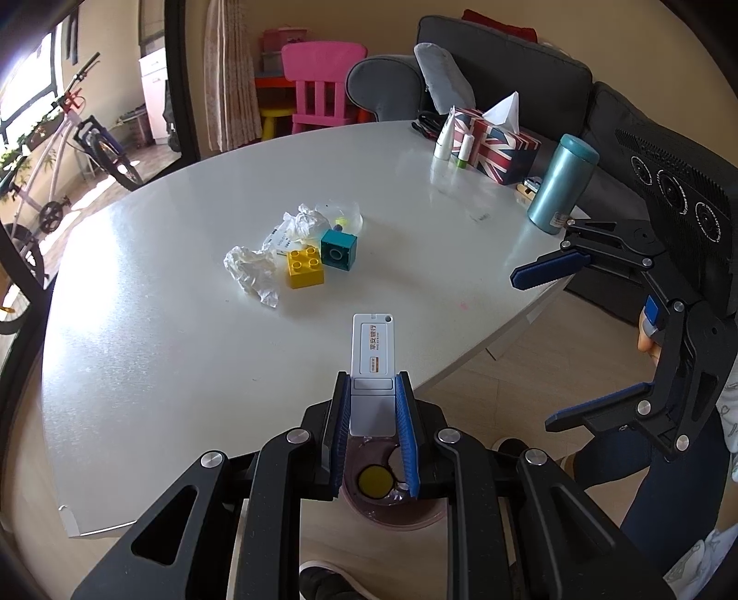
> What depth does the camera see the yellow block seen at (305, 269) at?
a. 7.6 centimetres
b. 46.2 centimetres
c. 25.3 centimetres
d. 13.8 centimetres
c
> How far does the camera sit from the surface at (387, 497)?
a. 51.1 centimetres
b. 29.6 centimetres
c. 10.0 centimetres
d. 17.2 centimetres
a
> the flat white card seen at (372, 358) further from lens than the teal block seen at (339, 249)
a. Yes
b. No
b
